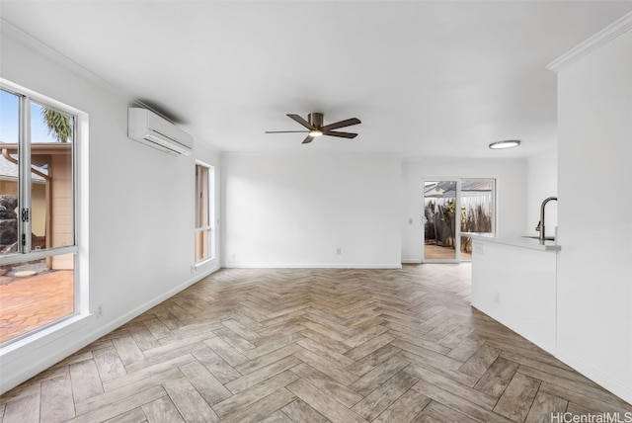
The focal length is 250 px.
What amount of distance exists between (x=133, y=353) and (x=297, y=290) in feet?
7.28

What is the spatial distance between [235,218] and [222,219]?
283mm

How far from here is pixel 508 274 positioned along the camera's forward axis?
2.76 meters

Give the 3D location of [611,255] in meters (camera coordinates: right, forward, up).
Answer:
(2.06, 1.74, -0.31)

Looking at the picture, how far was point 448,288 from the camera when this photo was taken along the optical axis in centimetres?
416

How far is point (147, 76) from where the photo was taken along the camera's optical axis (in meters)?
2.38

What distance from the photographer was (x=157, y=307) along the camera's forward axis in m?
3.25

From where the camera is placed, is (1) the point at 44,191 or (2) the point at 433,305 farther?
(2) the point at 433,305

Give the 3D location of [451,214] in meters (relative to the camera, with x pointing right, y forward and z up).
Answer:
(3.40, 6.27, -0.09)

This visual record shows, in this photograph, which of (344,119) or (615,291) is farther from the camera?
(344,119)

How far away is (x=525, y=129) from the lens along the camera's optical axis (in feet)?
12.8

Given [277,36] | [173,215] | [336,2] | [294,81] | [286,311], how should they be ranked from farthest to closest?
[173,215], [286,311], [294,81], [277,36], [336,2]

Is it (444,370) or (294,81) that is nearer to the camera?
(444,370)

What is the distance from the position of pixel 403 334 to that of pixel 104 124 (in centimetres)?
371

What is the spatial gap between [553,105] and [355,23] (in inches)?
112

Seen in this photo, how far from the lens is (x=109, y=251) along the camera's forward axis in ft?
8.45

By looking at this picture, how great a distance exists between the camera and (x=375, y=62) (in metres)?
2.13

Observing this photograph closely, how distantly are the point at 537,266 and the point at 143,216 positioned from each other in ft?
14.1

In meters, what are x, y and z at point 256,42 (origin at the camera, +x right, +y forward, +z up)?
(-0.45, 1.89, 1.27)

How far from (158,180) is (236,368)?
263 cm

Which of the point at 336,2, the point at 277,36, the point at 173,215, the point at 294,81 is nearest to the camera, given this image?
the point at 336,2

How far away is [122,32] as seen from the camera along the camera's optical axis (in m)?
1.77

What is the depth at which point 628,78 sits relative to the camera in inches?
66.2
